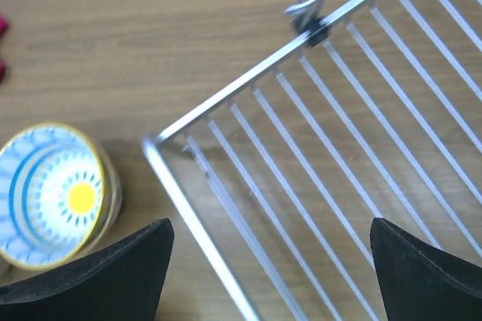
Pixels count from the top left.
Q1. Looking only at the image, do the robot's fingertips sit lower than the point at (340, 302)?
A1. No.

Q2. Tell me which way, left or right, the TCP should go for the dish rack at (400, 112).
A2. Right.

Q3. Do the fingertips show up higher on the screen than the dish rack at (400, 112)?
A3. No.

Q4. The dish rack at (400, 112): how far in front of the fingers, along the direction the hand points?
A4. Roughly 173 millimeters.

